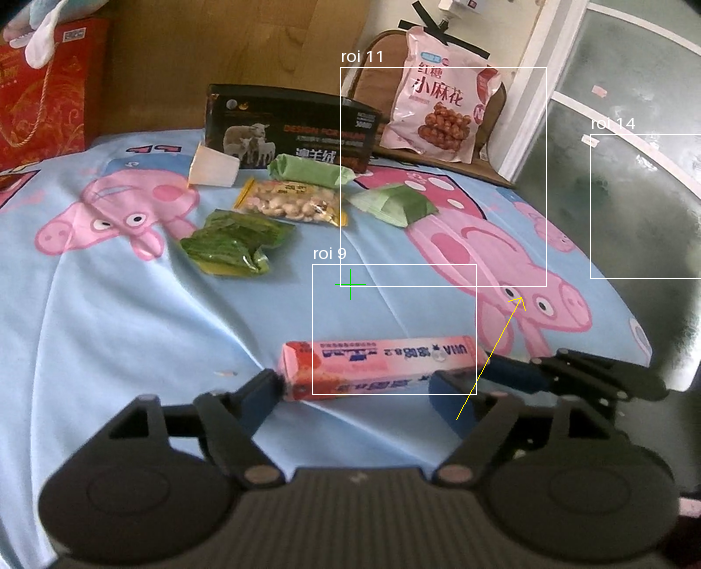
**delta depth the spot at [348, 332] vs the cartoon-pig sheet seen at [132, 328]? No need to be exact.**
2 inches

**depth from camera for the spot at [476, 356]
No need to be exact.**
7 inches

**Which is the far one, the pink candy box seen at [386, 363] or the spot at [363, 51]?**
the spot at [363, 51]

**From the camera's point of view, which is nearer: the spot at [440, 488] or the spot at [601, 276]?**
the spot at [440, 488]

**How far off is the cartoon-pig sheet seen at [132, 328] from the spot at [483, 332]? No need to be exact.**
9 inches

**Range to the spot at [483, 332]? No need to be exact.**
9 inches

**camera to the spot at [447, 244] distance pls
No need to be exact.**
12 inches

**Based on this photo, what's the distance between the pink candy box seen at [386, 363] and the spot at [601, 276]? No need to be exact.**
18 inches

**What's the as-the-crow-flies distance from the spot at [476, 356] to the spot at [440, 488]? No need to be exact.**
6 inches

